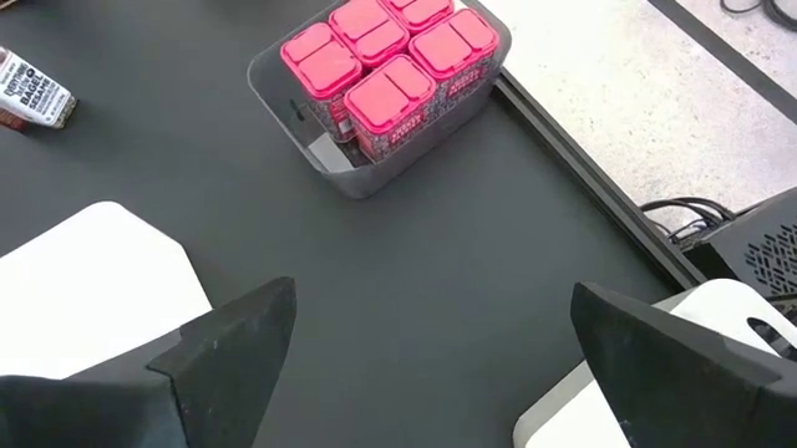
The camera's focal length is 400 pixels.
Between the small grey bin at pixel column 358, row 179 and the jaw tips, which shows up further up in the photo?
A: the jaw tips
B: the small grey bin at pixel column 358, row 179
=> B: the small grey bin at pixel column 358, row 179
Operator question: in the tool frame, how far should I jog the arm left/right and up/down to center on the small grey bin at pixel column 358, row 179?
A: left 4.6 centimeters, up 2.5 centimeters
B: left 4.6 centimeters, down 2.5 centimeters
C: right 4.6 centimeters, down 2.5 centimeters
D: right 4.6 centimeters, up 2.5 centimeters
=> B: left 4.6 centimeters, down 2.5 centimeters
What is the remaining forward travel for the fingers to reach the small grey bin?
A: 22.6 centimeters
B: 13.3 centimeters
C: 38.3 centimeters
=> A: 22.6 centimeters
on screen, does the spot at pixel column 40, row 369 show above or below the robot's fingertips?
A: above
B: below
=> B: below
